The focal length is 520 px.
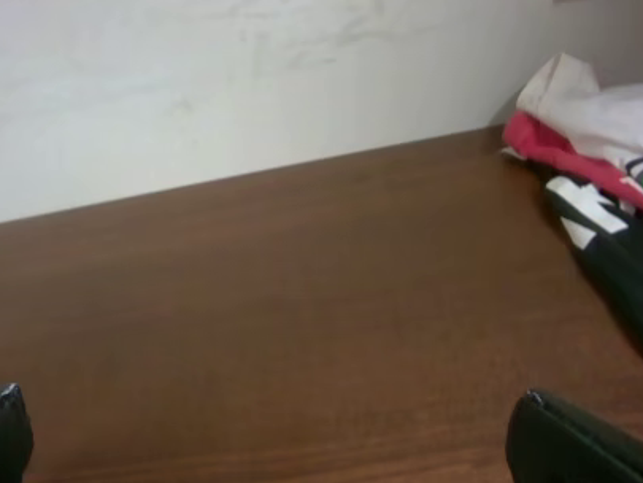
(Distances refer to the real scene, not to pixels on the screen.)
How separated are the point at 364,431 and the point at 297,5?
438 mm

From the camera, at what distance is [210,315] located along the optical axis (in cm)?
39.9

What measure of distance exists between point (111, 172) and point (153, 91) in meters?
0.115

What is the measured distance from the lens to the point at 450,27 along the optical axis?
1.870ft

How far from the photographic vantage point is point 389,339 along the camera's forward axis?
13.86 inches

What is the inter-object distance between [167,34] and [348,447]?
45.6cm

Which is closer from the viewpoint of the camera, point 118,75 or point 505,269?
point 505,269

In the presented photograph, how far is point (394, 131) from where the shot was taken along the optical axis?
24.63 inches

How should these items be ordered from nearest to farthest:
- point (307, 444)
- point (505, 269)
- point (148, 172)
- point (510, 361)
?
1. point (307, 444)
2. point (510, 361)
3. point (505, 269)
4. point (148, 172)

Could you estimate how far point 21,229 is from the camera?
584 millimetres

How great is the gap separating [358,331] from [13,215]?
1.613ft

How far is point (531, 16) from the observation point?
57.2 centimetres

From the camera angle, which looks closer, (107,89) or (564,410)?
(564,410)

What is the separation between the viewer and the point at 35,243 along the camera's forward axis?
549mm

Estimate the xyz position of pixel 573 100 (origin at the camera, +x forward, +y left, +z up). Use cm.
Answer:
(49.4, -23.1, 13.0)

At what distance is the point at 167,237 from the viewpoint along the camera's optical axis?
516 mm

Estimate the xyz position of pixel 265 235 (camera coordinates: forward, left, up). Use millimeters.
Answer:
(491, 54, 6)

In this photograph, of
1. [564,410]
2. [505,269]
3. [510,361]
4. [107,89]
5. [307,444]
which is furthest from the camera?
[107,89]

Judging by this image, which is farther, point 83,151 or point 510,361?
point 83,151

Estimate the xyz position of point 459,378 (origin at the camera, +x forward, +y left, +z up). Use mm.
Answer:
(316, -80, -81)

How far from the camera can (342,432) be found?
0.294 meters

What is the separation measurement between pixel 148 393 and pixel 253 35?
1.285 ft

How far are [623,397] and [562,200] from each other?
18.9 centimetres
